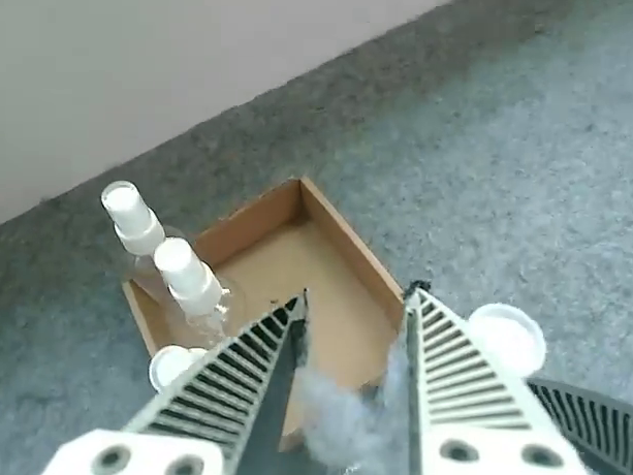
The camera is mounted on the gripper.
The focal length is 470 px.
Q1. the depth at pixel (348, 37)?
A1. roughly 48.6 cm

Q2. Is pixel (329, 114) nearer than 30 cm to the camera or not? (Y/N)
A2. N

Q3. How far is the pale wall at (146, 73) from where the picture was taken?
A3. roughly 40.8 cm

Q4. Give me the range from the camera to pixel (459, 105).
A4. roughly 43.2 cm

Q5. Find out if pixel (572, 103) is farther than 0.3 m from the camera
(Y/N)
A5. Y

